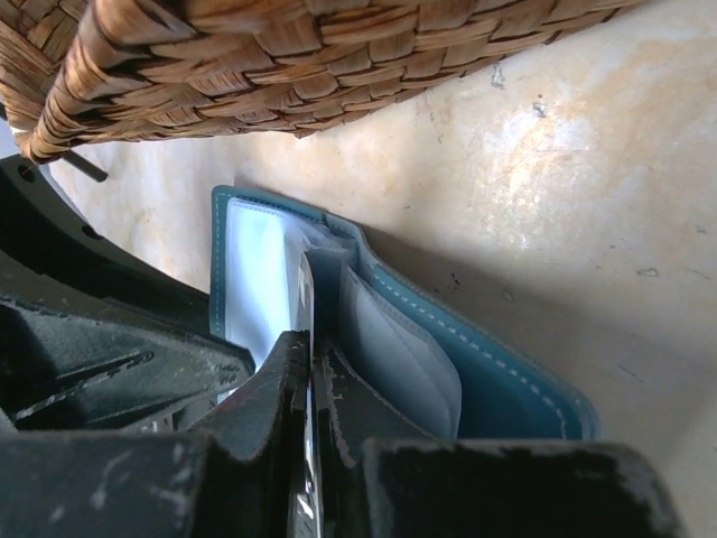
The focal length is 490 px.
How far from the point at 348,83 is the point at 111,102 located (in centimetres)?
3.9

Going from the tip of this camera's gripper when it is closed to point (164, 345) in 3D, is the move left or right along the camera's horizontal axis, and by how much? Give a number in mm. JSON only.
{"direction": "left", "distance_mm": 50}

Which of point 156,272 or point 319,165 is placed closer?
point 319,165

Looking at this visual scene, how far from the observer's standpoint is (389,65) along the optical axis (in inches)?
3.12

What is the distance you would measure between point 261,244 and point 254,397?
0.081 meters

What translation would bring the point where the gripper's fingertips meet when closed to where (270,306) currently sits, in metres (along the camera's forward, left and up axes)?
(0.017, 0.015, 0.009)

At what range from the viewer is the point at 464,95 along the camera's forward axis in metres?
0.107

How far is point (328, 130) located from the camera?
0.143 m

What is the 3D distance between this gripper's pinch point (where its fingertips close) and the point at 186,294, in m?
0.071

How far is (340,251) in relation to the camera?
13.3cm

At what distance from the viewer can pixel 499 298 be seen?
4.41 inches

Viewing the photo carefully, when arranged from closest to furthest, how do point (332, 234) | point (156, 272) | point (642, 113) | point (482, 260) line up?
1. point (642, 113)
2. point (482, 260)
3. point (332, 234)
4. point (156, 272)

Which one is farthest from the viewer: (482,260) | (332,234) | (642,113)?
(332,234)

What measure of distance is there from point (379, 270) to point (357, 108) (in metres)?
0.040

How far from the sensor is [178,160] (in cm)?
23.1

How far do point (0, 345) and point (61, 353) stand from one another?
20 millimetres

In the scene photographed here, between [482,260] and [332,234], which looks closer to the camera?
[482,260]

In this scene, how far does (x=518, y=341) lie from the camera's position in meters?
0.111

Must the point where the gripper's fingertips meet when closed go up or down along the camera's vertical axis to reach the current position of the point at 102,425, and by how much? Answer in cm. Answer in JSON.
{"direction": "down", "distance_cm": 3.3}

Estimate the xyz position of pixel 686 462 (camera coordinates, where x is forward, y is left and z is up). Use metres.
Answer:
(0.090, -0.059, -0.035)

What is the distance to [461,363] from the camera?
0.337 ft

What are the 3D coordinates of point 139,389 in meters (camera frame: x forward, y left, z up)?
(0.161, 0.076, -0.042)

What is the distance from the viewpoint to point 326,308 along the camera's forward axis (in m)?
0.131

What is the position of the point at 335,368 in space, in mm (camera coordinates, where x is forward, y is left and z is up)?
(109, 5, -22)

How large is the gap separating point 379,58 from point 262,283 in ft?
0.350

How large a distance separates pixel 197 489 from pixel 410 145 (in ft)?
0.323

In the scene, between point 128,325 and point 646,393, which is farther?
point 128,325
